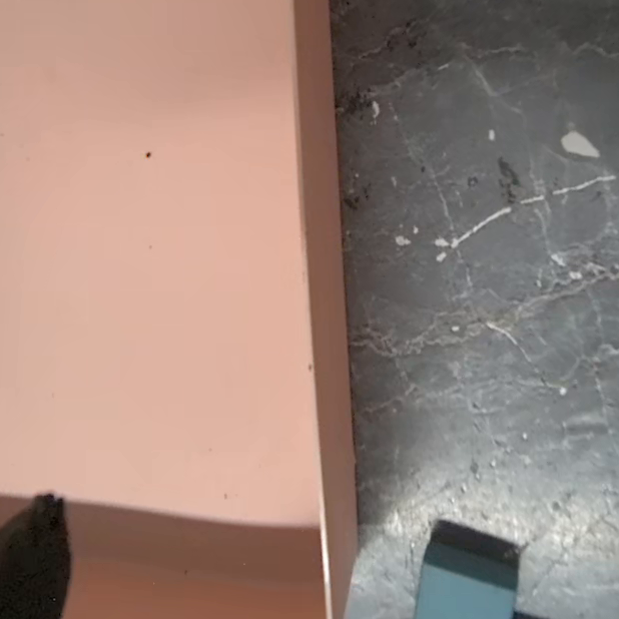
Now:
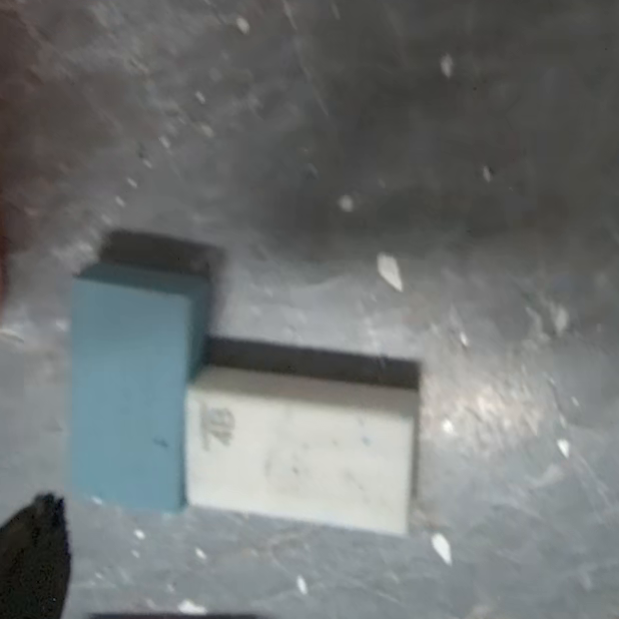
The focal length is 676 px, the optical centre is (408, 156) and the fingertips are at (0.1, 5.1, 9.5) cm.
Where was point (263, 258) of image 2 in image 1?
[561, 558]
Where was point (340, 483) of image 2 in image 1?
out of view
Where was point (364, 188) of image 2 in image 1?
out of view
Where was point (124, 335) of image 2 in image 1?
[461, 610]
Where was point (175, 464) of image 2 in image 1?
out of view
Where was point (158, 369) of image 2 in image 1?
out of view
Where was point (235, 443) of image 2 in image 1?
out of view
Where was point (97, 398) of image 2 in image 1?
out of view
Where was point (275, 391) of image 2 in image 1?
out of view
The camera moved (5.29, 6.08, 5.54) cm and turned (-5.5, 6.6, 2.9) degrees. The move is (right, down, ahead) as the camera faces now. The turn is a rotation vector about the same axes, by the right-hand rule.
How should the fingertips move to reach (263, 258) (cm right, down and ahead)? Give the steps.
In image 1: (561, 558)
Lens distortion: small
Without the rotation = (561, 558) rotated by (5.5, -6.6, -2.9) degrees = (493, 462)
Shift in x = 493 - 263 = 230 px
Pixels from centre = 493 - 408 = 85 px
Depth = (focal length * move right - pixels from centre * move ahead) / shift = (676 * 5.29 - 85 * 5.54) / 230 = (3576.04 - 470.9) / 230 = 3105.14 / 230 = 13.5 cm
Right of the camera = (x - centre x) * depth / focal length = (263 - 408) * 13.5 / 676 = -2.9 cm
Down from the camera = (y - centre y) * depth / focal length = (258 - 156) * 13.5 / 676 = 2.0 cm
Offset = (right, down, depth) - fingertips = (-2.9, 2.0, 13.5) - (0.1, 5.1, 9.5) = (-3.0, -3.1, 4.0) cm
Would the fingertips close on that exact spot? no
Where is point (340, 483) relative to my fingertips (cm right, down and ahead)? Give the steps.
In image 1: out of view, so can't triangulate
Depth by eye ~ 13.1 cm
Right of the camera ~ -1.3 cm
Down from the camera ~ 5.9 cm
Offset = (right, down, depth) - fingertips = (-1.3, 5.9, 13.1) - (0.1, 5.1, 9.5) = (-1.4, 0.8, 3.6) cm
Would the fingertips close on that exact spot? no
